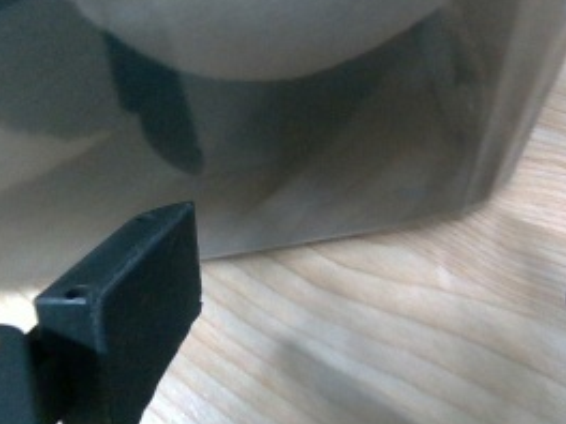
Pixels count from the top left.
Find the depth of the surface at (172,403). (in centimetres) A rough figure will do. The depth is 12 cm.
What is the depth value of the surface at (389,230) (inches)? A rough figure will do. 5 in from the camera.
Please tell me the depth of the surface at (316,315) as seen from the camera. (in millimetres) The surface at (316,315) sits about 126 mm away.
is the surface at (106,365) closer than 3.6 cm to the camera no
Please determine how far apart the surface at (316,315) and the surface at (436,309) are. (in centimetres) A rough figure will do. approx 3 cm
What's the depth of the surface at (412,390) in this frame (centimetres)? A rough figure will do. 11 cm, roughly.
